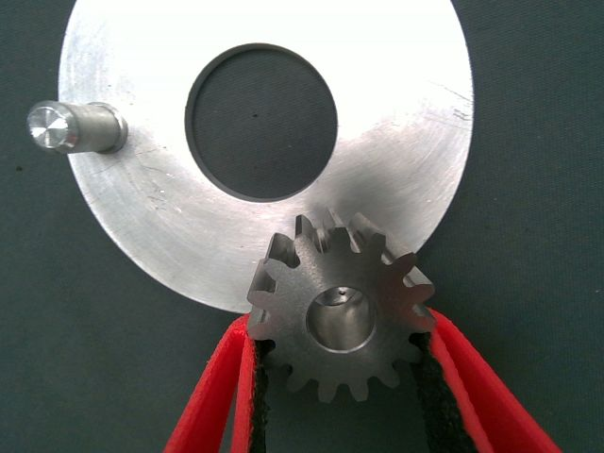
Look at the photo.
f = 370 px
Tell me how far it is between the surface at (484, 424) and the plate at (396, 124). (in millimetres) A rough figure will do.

around 87 millimetres

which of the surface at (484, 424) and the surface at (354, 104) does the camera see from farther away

the surface at (354, 104)

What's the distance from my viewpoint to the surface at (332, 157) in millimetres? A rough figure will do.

around 122 millimetres

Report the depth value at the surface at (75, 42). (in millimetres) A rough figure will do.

around 116 millimetres

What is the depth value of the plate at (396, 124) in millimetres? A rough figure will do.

around 118 millimetres

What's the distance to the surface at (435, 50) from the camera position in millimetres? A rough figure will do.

around 112 millimetres

